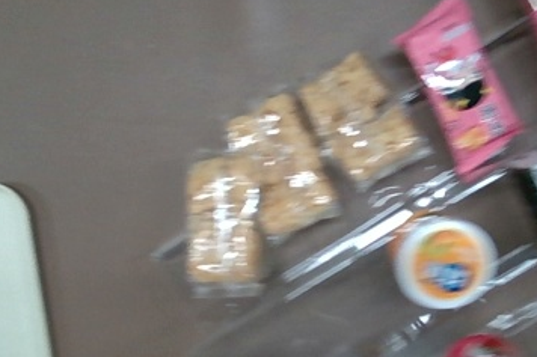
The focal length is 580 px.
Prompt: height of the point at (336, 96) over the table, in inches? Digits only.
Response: 1.3

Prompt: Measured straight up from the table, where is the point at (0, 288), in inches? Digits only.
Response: 0.0

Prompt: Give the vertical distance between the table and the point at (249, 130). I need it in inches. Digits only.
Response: 1.1

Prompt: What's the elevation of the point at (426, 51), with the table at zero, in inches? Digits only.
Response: 2.6

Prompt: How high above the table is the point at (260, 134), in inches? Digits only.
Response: 1.3

